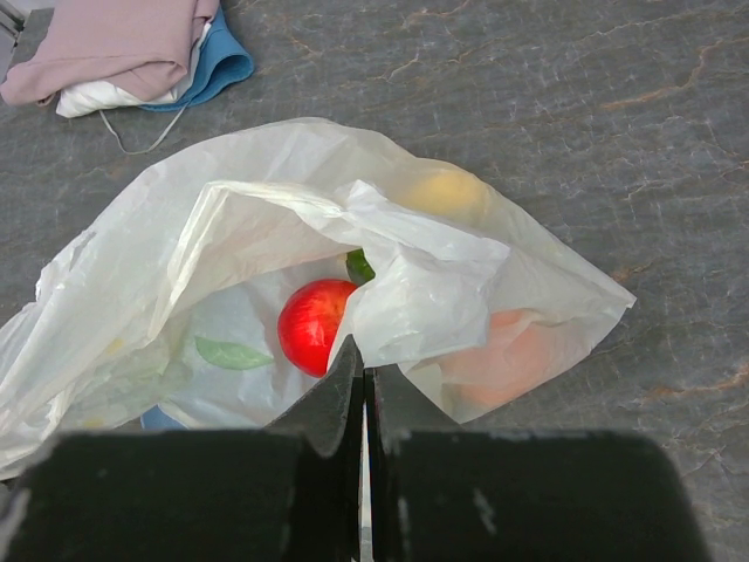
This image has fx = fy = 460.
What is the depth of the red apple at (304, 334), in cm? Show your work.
Actual size ≈ 7.1 cm
Edges: (294, 365), (325, 279)
Size in the image = √((325 − 294)² + (365 − 279)²) = 91 px
Depth = focal length × actual size / size in the image = 460 × 7.1 / 91 = 35.9 cm
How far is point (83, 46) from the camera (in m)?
0.539
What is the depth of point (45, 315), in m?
0.231
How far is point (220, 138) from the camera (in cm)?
29.5
